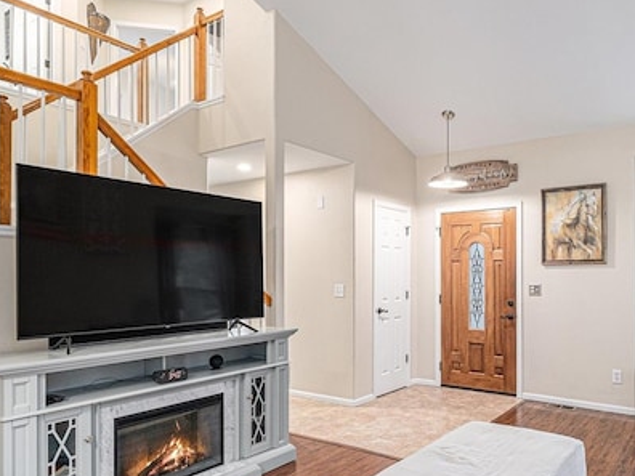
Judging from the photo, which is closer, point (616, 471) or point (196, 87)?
point (616, 471)

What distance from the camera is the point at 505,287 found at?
5090mm

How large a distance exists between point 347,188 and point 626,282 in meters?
2.83

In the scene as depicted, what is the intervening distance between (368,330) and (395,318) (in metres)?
0.57

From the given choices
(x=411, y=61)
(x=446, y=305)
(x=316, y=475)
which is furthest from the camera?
(x=446, y=305)

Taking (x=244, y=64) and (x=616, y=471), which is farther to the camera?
(x=244, y=64)

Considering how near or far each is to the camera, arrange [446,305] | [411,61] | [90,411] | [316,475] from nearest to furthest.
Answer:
[90,411], [316,475], [411,61], [446,305]

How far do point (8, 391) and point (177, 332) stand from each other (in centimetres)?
99

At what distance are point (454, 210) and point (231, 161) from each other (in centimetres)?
245

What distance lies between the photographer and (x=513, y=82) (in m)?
4.28

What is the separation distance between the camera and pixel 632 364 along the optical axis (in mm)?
4165

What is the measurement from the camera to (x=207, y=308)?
335 cm

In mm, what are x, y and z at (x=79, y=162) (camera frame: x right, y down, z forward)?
(-1397, -438, 3301)

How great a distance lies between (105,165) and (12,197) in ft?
4.74

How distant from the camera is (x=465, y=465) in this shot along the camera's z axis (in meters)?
2.07

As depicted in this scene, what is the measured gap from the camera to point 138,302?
2981 millimetres

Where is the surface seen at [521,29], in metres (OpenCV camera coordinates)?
(1.56, -1.59, 3.74)

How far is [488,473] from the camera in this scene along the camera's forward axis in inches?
77.7

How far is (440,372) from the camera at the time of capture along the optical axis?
5548mm

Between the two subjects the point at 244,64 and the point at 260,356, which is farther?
the point at 244,64

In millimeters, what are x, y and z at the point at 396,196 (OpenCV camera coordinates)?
(905, -461, 5569)

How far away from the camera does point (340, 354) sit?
500 cm

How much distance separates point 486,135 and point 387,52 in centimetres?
146
